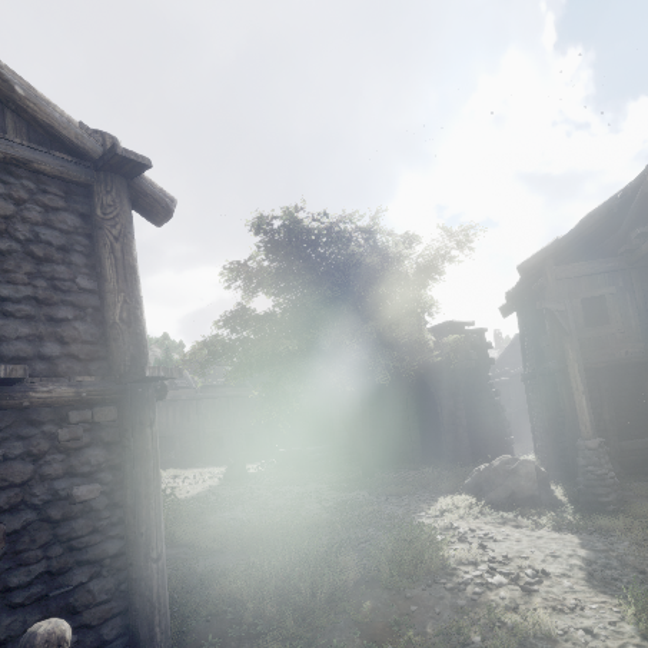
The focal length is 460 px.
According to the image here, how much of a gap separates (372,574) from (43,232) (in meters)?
6.53

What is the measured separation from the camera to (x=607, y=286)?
13037mm

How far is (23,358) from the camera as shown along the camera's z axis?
5.45 metres

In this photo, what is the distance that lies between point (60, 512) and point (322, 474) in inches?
631

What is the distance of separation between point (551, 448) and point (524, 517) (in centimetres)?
587

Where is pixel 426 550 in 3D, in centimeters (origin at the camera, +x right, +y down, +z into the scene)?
(165, 357, 700)

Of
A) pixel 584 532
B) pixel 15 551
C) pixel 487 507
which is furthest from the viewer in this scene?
pixel 487 507

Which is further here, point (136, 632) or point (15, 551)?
point (136, 632)

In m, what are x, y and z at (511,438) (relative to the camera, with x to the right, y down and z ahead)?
(9.56, 5.83, 22.12)

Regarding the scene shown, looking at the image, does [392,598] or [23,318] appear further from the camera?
[392,598]

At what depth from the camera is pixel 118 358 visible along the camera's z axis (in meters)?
6.06

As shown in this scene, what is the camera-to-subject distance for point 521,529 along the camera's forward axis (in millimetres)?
9035

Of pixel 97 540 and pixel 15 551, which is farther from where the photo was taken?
pixel 97 540

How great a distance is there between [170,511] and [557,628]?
9.85 metres

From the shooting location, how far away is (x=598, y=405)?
1445cm

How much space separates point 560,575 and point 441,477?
868 cm

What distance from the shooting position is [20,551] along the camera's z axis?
16.3 feet

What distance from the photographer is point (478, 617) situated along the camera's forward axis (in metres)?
5.70

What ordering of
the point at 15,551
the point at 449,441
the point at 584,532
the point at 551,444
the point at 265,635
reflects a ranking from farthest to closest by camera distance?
the point at 449,441 → the point at 551,444 → the point at 584,532 → the point at 265,635 → the point at 15,551

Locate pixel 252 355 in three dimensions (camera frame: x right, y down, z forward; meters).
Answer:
(-2.31, 1.10, 15.90)

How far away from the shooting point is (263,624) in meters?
6.13

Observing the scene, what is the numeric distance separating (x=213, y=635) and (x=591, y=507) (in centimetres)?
875

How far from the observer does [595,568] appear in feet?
22.1
